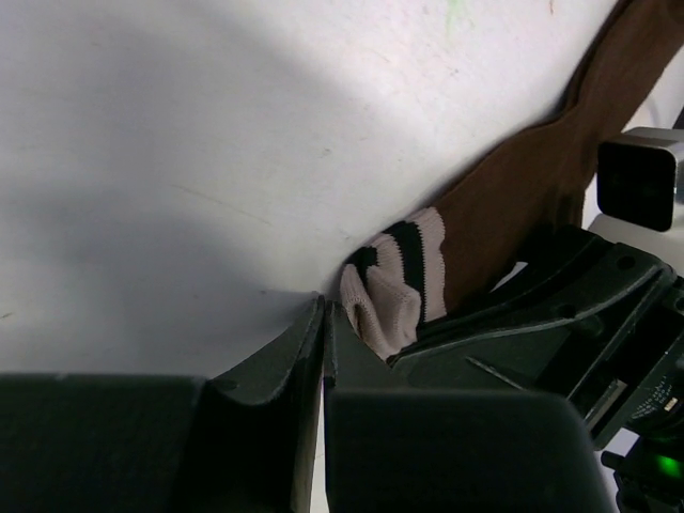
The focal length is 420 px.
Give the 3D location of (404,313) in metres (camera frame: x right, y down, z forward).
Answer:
(0.025, 0.021, 0.162)

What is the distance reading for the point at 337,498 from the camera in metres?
0.03

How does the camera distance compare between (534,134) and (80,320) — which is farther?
(534,134)

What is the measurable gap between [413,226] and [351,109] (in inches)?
2.09

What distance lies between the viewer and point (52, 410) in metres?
0.03

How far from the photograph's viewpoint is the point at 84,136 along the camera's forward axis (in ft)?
0.29

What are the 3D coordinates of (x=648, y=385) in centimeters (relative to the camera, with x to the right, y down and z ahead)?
(13.0, 5.3, 17.5)

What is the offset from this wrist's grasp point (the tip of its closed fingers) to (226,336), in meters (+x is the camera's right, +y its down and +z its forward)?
(-0.030, 0.006, -0.018)

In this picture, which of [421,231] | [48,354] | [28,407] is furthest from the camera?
[421,231]

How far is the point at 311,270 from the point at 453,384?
8.4cm

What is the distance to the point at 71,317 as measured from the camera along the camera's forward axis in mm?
100

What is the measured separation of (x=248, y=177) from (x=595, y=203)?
263 mm

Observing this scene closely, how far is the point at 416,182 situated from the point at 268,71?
0.07 metres

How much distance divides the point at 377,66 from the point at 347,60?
0.039ft

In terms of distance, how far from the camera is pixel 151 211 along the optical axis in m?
0.10

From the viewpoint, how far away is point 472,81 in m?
0.16

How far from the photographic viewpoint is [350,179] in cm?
13.8

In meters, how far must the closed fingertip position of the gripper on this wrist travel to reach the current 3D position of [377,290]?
0.02

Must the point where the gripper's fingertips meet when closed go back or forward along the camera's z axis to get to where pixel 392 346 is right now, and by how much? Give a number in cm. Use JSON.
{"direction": "forward", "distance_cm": 1.9}

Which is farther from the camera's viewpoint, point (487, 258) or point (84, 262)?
point (487, 258)

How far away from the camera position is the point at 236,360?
13.8 cm

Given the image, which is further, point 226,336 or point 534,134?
point 534,134

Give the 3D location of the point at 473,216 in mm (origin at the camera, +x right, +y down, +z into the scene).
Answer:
(59, -19, 185)

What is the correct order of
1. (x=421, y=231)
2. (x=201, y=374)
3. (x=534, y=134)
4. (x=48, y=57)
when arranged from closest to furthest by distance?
(x=48, y=57), (x=201, y=374), (x=421, y=231), (x=534, y=134)

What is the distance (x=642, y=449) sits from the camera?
25.0cm

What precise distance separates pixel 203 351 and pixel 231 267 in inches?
1.10

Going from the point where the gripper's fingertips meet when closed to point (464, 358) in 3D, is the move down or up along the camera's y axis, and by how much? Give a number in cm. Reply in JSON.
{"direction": "down", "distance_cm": 2.5}
